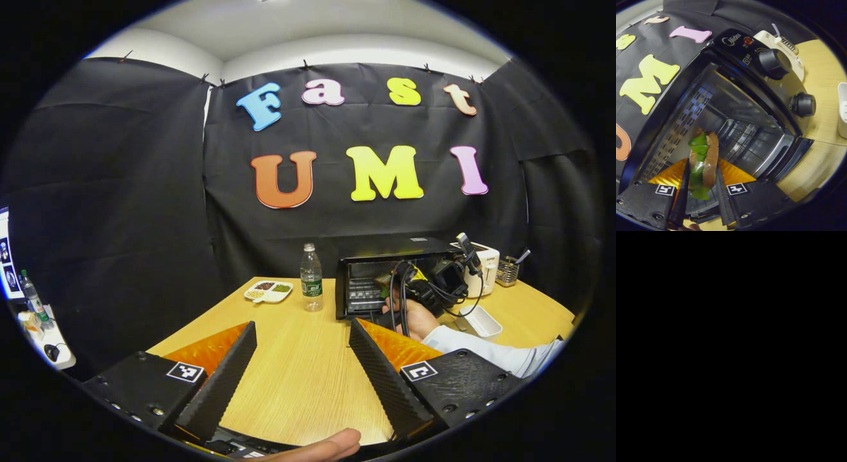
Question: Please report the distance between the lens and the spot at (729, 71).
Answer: 80 mm

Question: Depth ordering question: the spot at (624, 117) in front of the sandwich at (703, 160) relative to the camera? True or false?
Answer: false

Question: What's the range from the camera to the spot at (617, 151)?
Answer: 308 mm

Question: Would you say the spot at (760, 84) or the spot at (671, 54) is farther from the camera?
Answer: the spot at (671, 54)

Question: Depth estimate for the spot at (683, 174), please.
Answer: 75 mm

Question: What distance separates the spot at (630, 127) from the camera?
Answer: 368 mm

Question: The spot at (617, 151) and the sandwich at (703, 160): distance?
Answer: 750 mm

